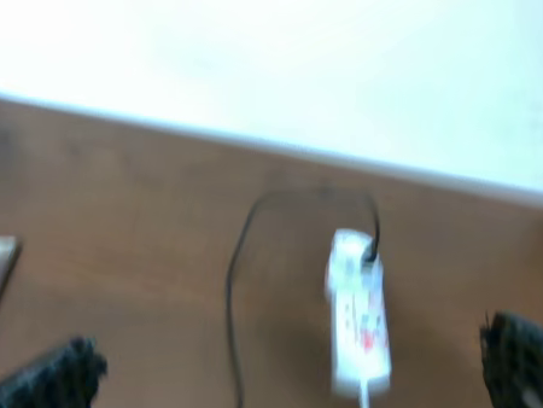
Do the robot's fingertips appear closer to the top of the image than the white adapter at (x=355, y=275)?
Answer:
No.
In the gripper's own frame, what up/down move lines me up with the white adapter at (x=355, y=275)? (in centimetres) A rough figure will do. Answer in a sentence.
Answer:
The up/down move of the end effector in its own frame that lines it up with the white adapter at (x=355, y=275) is 20 centimeters down.
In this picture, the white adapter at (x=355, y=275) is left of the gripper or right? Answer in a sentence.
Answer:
The white adapter lies to the gripper's right.
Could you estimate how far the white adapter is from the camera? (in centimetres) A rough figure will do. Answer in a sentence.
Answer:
The white adapter appears at a camera distance of 48 centimeters.
